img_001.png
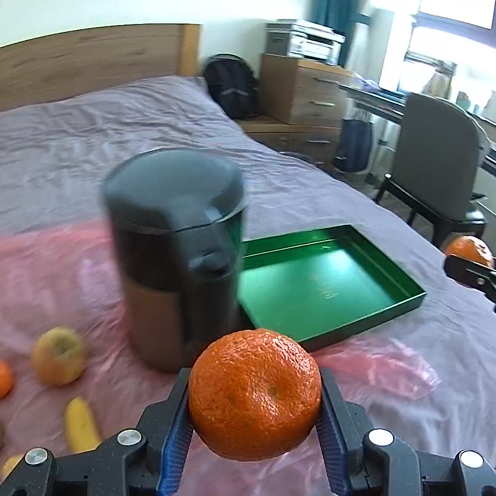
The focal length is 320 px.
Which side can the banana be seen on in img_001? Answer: left
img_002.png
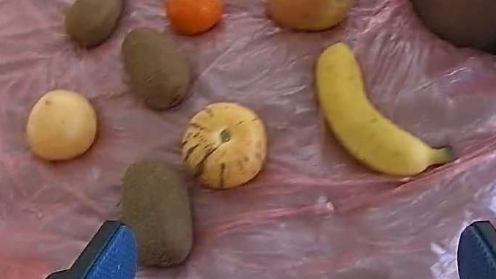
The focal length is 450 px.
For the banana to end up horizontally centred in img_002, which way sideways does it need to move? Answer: left
